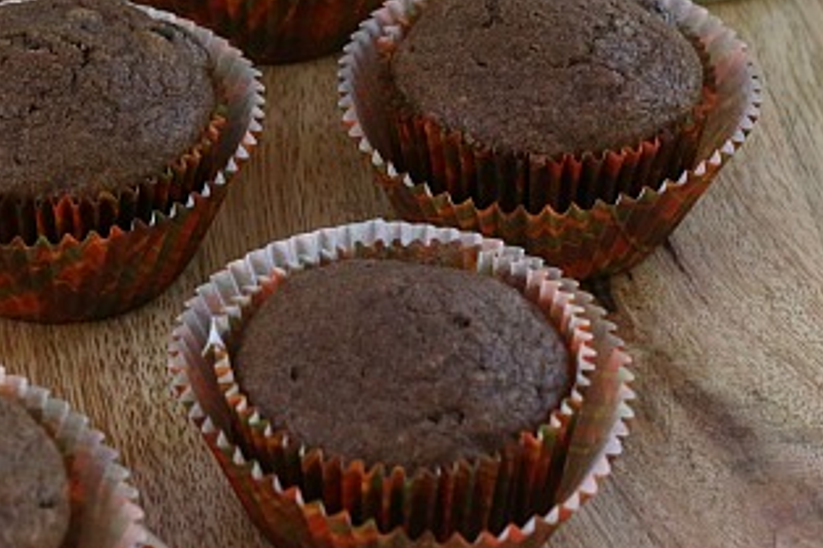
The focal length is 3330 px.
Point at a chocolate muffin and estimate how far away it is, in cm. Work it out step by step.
Location: (402, 363)
Opposite edges: (237, 352), (572, 373)
Size in the image = √((572 − 237)² + (373 − 352)²) = 336 px
True size ≈ 5.7 cm
Depth = focal length × true size / size in the image = 3330 × 5.7 / 336 = 56.5 cm
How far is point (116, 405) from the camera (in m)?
0.610
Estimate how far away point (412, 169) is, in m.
0.640
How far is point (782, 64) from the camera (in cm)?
68.6
